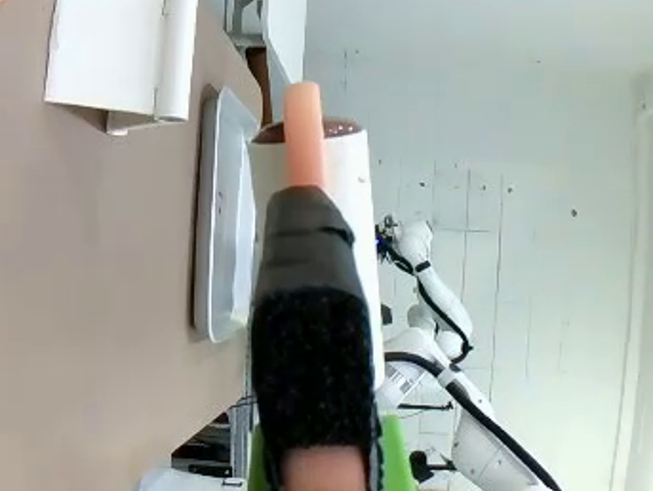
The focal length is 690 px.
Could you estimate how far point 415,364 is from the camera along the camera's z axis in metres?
1.302

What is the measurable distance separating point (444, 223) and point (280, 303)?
4.268m

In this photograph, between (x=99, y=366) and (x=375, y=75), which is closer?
(x=99, y=366)

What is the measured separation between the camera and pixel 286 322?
0.307 feet

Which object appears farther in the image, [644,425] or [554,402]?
[554,402]

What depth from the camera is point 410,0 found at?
12.244 ft

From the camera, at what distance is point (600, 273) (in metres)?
4.150

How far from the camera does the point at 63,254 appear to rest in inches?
20.44

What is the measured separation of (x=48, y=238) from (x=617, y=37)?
12.879 ft

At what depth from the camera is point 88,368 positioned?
0.578m

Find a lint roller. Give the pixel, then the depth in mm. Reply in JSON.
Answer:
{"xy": [316, 347], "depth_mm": 94}

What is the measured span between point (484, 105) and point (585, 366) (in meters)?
1.787

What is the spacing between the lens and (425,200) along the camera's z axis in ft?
14.147

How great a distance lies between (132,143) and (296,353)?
23.78 inches

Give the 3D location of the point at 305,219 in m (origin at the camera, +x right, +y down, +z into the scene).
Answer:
(-0.004, -0.004, 0.117)

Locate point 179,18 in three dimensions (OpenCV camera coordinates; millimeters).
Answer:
(-113, -179, 510)

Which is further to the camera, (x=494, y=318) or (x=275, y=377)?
(x=494, y=318)

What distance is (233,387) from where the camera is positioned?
1227 mm
